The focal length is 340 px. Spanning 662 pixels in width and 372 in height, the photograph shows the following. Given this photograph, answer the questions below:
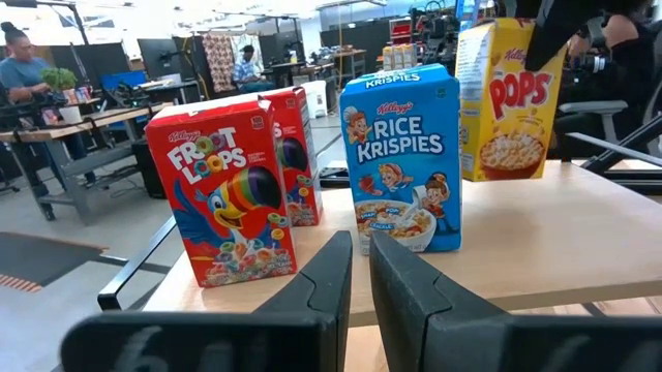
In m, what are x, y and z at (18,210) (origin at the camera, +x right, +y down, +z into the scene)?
(-3.119, 0.216, 3.280)

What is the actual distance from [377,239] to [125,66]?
4608mm

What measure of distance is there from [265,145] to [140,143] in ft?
11.026

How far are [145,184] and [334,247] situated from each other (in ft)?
11.654

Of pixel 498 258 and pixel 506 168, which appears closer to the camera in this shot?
pixel 498 258

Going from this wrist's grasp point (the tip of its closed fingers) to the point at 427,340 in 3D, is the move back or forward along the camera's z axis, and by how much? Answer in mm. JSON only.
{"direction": "back", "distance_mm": 51}

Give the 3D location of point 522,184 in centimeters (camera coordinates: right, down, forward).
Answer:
(19.3, -0.4, 33.9)

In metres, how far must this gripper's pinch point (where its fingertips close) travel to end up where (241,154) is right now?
0.123

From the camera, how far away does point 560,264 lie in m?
0.218

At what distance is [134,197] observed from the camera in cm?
321.5

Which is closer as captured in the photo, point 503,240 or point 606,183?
point 503,240

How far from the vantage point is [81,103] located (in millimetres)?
2852

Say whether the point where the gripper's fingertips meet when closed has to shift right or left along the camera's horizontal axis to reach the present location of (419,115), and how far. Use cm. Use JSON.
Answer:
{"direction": "right", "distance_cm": 4.4}

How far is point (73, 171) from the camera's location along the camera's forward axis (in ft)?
9.061

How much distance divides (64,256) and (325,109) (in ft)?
11.323

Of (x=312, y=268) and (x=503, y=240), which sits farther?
(x=503, y=240)

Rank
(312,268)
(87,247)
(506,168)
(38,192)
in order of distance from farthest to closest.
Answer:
(38,192) > (87,247) > (506,168) > (312,268)

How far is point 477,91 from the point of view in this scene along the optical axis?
274mm

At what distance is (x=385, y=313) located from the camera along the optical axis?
8.5 cm

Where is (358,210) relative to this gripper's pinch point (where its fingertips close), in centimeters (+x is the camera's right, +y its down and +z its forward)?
(0.8, -0.4, 12.9)

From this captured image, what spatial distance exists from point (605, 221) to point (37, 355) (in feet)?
7.031

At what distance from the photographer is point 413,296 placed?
6.6 centimetres

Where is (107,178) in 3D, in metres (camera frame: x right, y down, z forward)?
(-2.115, -0.096, 3.104)

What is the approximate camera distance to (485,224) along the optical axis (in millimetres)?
274

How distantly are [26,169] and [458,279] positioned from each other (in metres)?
3.754

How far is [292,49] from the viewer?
15.067 ft

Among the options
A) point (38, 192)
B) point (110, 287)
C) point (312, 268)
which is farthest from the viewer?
point (38, 192)
